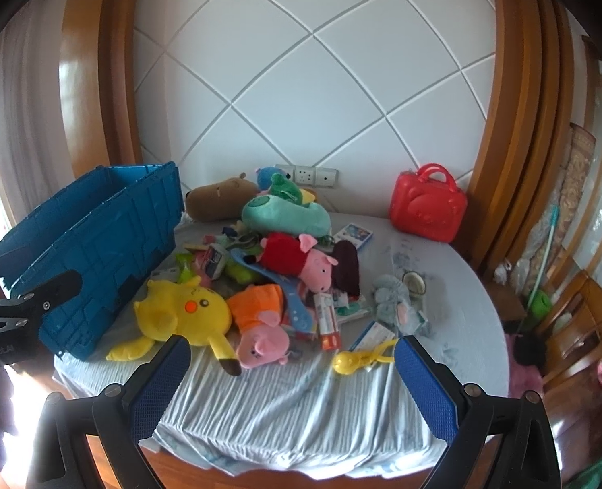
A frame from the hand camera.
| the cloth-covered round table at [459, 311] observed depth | 631 mm |
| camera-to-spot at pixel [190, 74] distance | 743 mm |
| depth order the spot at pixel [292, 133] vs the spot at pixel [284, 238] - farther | the spot at pixel [292, 133] |
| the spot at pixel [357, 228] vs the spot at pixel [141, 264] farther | the spot at pixel [357, 228] |
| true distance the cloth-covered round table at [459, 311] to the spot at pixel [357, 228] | 477 mm |
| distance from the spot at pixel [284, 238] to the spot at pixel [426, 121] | 761 mm |
